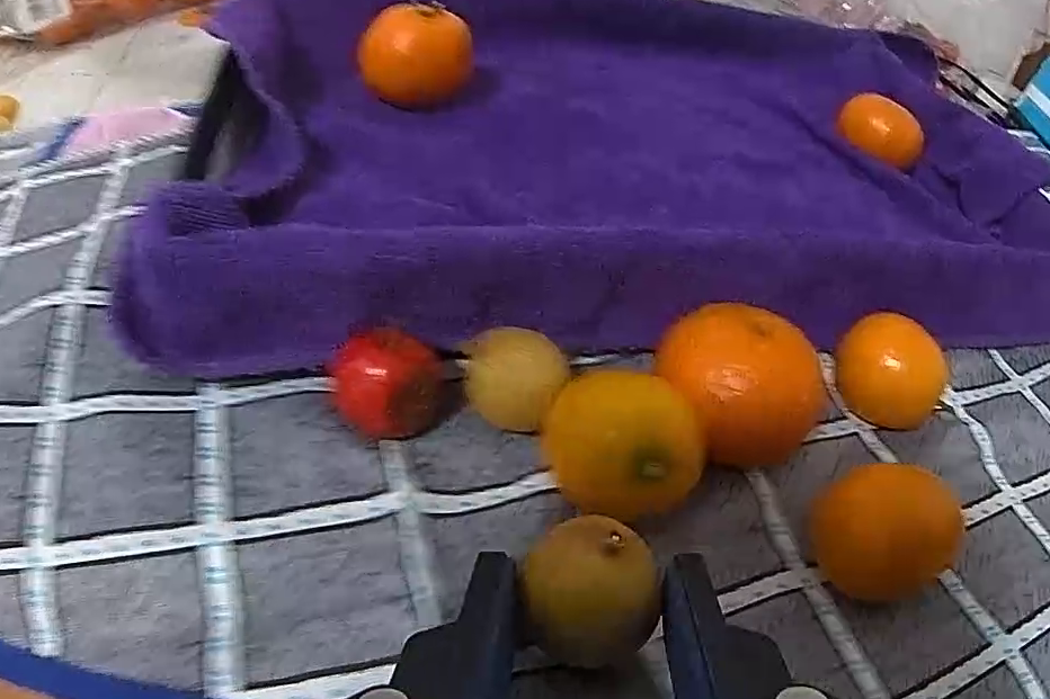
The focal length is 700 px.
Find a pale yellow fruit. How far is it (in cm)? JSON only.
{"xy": [518, 379], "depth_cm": 14.8}
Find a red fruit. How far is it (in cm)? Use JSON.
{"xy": [389, 385], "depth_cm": 14.1}
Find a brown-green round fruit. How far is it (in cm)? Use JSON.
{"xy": [592, 614], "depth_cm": 10.8}
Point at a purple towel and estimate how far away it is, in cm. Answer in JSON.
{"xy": [601, 203], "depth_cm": 21.9}
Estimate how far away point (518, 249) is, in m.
0.149
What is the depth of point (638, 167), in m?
0.238
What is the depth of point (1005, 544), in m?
0.163
